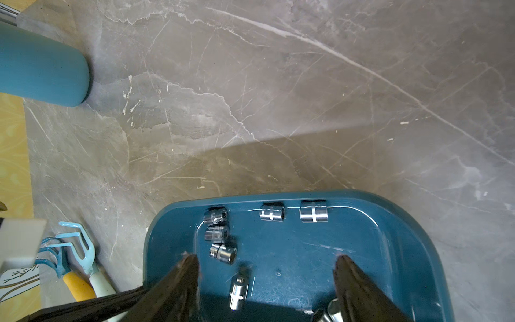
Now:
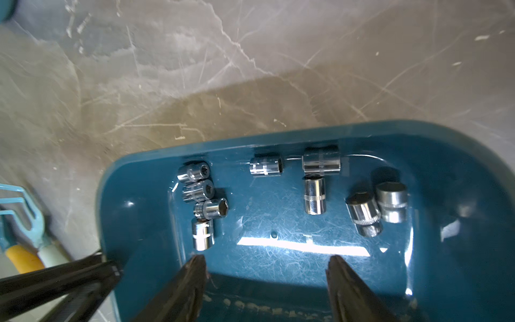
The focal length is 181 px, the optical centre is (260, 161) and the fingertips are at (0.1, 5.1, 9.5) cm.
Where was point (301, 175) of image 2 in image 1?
[299, 221]
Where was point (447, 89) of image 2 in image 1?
[387, 156]
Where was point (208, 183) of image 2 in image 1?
[225, 228]
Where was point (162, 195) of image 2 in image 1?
[190, 233]
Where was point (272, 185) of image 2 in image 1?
[276, 228]
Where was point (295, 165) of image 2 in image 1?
[294, 213]
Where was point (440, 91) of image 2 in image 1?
[382, 158]
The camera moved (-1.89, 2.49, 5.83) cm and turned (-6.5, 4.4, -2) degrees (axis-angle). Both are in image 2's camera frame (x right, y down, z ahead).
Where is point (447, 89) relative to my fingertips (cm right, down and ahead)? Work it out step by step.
Match in image 1: (387, 156)
Lens distortion: small
With the camera's turn undone = (387, 156) rotated by (6.5, -4.4, 2) degrees = (369, 140)
Shift in x = 369 - 447 = -78 px
Pixels from centre = 369 - 260 = 109 px
Depth = (focal length · move right - pixels from centre · move ahead) / shift = (181 · (-1.89) - 109 · 5.83) / (-78) = (-342.09 - 635.47) / (-78) = -977.56 / (-78) = 12.5 cm
Right of the camera ≈ 13.0 cm
Down from the camera ≈ -4.6 cm
Offset = (right, down, depth) - fingertips = (13.0, -4.6, 12.5) - (0.1, 5.1, 9.5) = (12.9, -9.7, 3.0) cm
Is that point where the fingertips would close? no
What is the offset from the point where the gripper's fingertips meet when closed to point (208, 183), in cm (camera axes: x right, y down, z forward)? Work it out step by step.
Match in image 1: (225, 228)
Lens distortion: small, but non-square pixels can throw off triangulation
Depth ≈ 17.0 cm
Right of the camera ≈ -4.9 cm
Down from the camera ≈ 1.9 cm
Offset = (right, down, depth) - fingertips = (-4.9, 1.9, 17.0) - (0.1, 5.1, 9.5) = (-5.0, -3.2, 7.5) cm
Is that point where the fingertips would close? no
